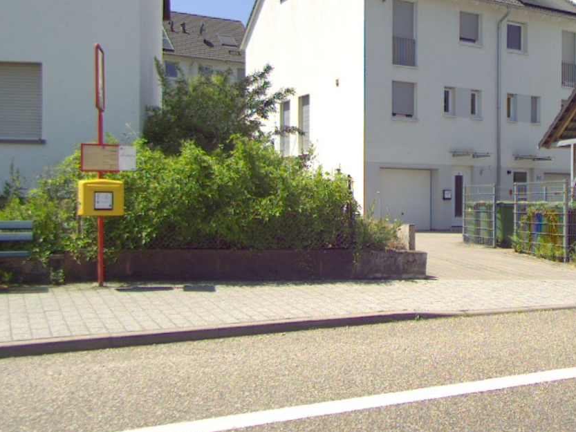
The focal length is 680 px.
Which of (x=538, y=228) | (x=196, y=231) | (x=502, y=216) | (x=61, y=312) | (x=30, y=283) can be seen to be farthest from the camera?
(x=502, y=216)

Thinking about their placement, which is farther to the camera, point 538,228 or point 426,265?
point 538,228

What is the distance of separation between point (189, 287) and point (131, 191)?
5.36ft

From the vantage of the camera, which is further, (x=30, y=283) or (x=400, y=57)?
(x=400, y=57)

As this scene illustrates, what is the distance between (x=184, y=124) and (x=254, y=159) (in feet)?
10.7

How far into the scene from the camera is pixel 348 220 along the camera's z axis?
1013cm

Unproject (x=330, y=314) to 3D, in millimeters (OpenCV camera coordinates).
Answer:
(478, 1026, 7392)

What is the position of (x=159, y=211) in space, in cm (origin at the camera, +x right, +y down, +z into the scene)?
(-168, -6, 937)

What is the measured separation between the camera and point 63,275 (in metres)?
9.36

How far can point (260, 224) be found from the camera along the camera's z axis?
32.7ft

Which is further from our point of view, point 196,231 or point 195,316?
point 196,231

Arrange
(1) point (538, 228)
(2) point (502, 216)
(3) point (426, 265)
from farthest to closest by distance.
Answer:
(2) point (502, 216)
(1) point (538, 228)
(3) point (426, 265)

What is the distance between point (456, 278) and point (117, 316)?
5055 millimetres

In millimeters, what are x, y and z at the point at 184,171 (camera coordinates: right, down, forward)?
(-1356, -580, 9389)

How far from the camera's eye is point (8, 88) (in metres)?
12.0

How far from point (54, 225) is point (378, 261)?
4511 mm

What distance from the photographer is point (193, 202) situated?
956 centimetres

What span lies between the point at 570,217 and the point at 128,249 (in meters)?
8.16

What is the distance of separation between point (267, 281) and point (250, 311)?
194cm

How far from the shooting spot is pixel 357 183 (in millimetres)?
22860

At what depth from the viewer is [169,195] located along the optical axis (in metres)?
9.44

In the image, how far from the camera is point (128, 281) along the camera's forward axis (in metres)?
9.41

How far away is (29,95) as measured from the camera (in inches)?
474
